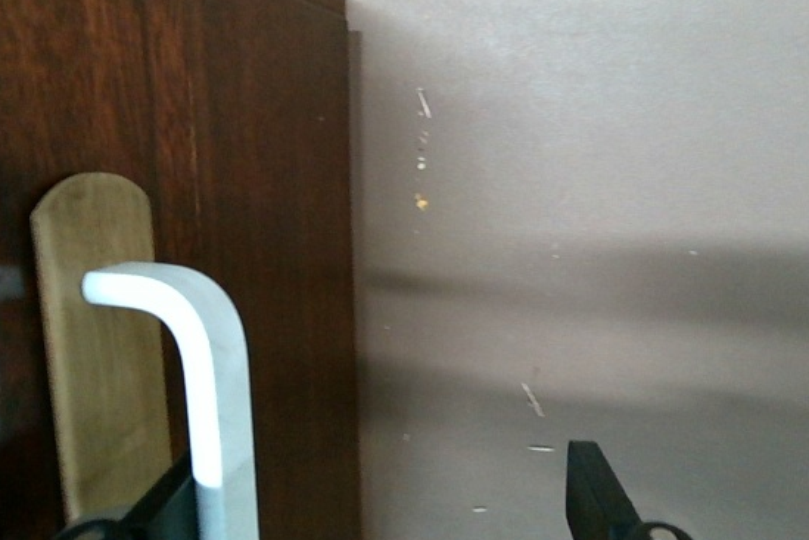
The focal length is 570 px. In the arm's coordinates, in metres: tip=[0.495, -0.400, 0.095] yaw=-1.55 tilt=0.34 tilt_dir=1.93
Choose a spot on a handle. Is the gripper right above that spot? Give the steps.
Handle: at (218, 424)
Spot straight below the gripper: (487, 327)
Offset right in the picture ≈ -0.023 m
Offset up in the picture ≈ 0.029 m (as if seen from straight overhead; perspective puts the point's pixel below the landing spot)
Picture right, in the arm's axes = (cos(yaw), sin(yaw)) = (cos(-1.55), sin(-1.55)) = (0.021, -1.000)
Picture up, in the arm's axes = (-sin(yaw), cos(yaw)) = (1.000, 0.021)
Move = offset right × picture right + offset up × picture up = -0.023 × (0.021, -1.000) + 0.029 × (1.000, 0.021) = (0.029, 0.024) m
New position = tip + move = (0.495, -0.400) + (0.029, 0.024) = (0.524, -0.376) m
Distance to move = √(0.029² + 0.024²) = 0.038 m
Lined up (within 0.02 m)? 0.038 ≥ 0.02, so no
